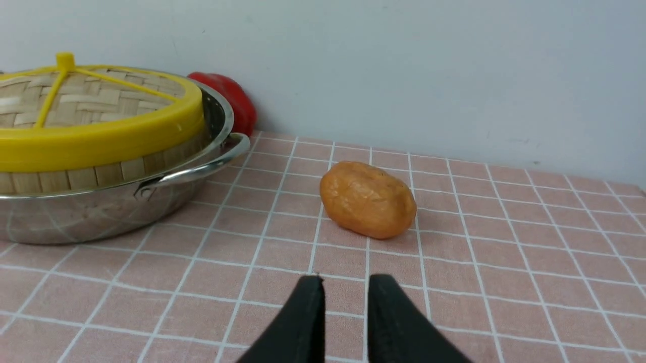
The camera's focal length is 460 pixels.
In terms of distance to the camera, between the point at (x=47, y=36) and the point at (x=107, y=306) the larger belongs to the point at (x=47, y=36).
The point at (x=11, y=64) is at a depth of 21.7 inches.
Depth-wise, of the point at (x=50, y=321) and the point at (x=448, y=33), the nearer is the point at (x=50, y=321).
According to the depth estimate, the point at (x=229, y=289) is 12.8 inches from the camera.
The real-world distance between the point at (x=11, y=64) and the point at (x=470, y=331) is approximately 23.3 inches.
